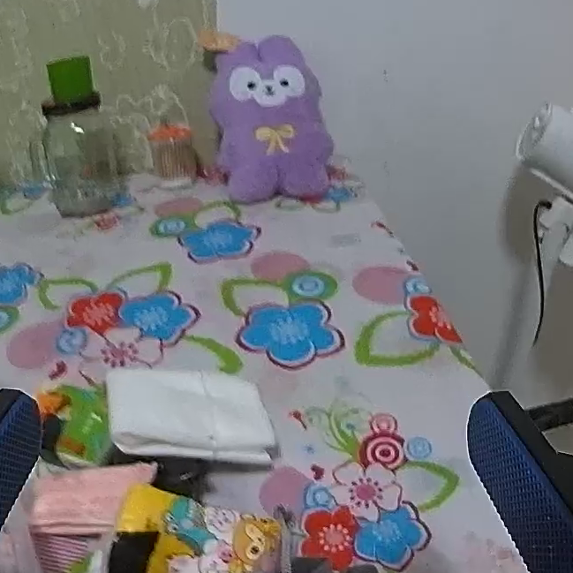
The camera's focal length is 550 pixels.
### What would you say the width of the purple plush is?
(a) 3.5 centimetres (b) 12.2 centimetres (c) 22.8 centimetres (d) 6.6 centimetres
b

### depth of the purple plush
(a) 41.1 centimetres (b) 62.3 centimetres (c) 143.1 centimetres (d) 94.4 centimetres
b

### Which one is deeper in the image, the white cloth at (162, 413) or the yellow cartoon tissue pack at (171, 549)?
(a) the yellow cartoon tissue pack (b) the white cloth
b

